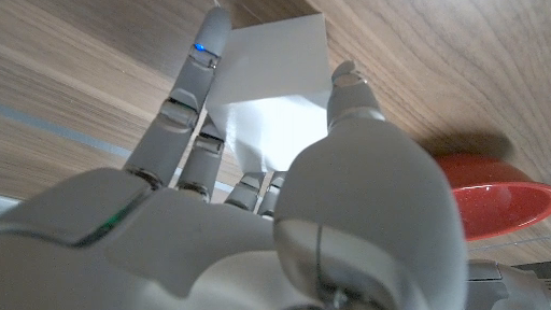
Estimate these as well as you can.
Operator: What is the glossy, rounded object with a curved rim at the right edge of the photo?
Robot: It appears to be a bowl.
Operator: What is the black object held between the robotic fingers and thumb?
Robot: The object between the fingers and thumb is white rather than black, and it looks like a plain box or block.
Operator: Check whether the point at (531,15) lies at a greater depth than the red bowl seen at (496,200). True or false?
Robot: false
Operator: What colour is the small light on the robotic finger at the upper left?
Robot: Blue
Operator: What's the range from the camera to the point at (443,29)? A rough figure will do.
Robot: approx. 153 millimeters
Operator: Estimate depth: the point at (79,60). A rough figure will do.
Robot: approx. 182 millimeters
